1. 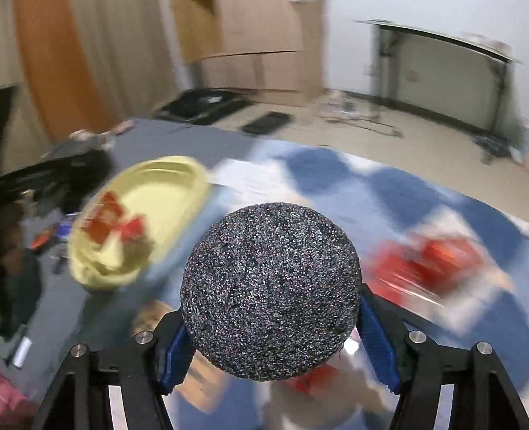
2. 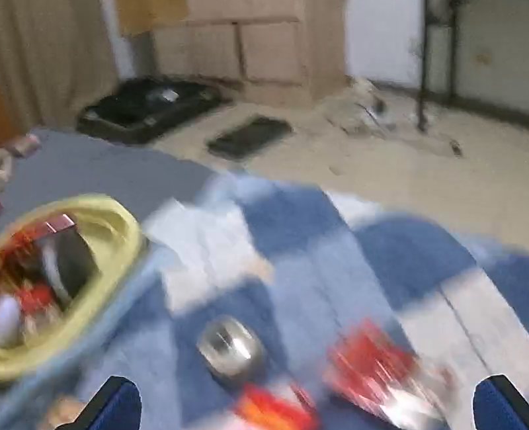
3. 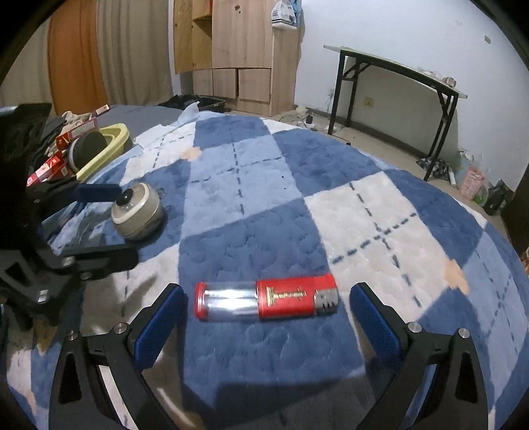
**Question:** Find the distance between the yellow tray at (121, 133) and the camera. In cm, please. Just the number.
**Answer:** 25.8

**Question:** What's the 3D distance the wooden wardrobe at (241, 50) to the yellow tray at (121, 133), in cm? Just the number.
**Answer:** 171.8

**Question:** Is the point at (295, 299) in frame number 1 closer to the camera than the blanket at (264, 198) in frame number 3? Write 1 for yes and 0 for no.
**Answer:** 1

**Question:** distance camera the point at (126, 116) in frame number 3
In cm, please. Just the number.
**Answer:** 39.5

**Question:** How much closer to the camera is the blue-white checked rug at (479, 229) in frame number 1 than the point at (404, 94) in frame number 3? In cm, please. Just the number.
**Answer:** 86.3

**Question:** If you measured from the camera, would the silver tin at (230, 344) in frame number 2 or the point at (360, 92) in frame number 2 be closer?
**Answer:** silver tin at (230, 344) in frame number 2

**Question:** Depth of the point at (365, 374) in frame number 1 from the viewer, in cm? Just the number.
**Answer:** 21.1

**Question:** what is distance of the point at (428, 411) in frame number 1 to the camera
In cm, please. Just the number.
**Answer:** 3.9

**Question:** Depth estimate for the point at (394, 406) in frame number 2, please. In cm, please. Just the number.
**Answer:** 26.6

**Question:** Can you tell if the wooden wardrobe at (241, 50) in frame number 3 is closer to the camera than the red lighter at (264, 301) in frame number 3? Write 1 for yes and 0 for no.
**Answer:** 0

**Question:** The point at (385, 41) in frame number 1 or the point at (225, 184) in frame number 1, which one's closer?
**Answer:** point at (225, 184) in frame number 1

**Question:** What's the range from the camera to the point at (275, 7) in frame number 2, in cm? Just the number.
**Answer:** 178.4

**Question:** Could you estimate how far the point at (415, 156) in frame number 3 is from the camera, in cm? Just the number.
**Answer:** 137.4

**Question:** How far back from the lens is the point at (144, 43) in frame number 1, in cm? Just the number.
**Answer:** 166.7

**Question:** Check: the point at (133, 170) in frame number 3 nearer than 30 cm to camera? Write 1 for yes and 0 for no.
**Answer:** 1

